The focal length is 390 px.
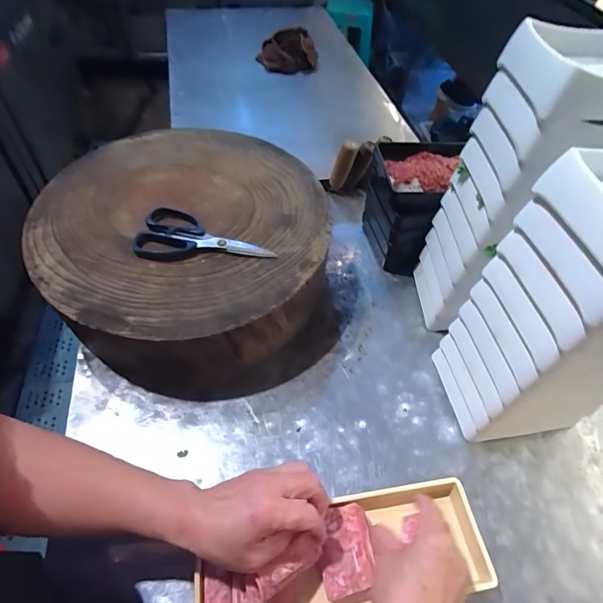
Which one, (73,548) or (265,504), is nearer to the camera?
(265,504)

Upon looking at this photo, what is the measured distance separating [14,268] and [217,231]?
980 millimetres

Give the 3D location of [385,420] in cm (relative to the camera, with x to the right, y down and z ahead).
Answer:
(10.9, 15.3, 50.0)

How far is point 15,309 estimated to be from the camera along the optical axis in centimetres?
125.2

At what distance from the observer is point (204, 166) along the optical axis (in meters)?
0.606

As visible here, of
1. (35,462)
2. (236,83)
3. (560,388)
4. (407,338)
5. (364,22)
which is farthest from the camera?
(364,22)

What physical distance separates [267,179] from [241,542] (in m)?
0.479

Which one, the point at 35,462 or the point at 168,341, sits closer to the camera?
the point at 35,462

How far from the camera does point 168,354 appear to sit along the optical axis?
1.498 ft

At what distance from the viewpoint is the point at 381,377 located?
0.537 metres

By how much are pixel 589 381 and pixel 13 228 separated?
138.7 centimetres

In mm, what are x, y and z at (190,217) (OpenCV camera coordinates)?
(-153, -115, 534)

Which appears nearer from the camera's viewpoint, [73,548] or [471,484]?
[73,548]

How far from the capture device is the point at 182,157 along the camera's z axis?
0.616 m

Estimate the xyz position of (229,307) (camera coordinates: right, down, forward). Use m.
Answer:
(-0.086, 0.008, 0.462)

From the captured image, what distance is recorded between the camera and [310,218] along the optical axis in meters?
0.552

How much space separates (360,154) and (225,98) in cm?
50.7

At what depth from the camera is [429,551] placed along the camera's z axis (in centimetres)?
30.6

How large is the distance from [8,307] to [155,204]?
0.994 m

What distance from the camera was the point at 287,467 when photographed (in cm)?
36.6

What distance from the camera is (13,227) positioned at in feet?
3.727

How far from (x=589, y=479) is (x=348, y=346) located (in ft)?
1.070

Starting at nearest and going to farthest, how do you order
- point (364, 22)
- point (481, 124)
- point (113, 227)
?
1. point (481, 124)
2. point (113, 227)
3. point (364, 22)
